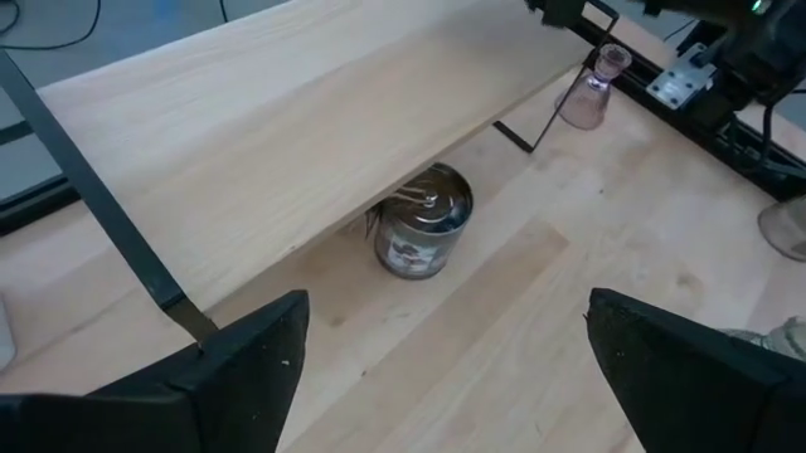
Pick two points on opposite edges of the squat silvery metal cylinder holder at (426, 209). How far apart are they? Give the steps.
True size ≈ 11.1 cm
Opposite edges: (393, 273), (447, 166)
Size in the image = √((447 − 393)² + (273 − 166)²) = 120 px
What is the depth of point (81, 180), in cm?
19.9
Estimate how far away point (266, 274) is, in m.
0.228
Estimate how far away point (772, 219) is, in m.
0.491
